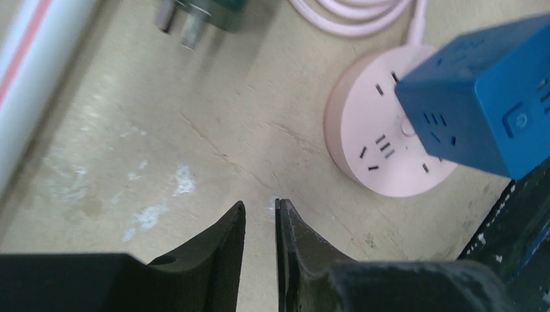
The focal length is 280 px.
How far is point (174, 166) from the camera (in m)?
0.186
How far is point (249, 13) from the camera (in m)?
0.175
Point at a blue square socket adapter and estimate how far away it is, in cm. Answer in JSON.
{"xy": [474, 94], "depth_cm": 12.2}
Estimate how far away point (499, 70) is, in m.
0.120
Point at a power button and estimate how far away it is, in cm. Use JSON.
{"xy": [516, 119], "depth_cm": 12.6}
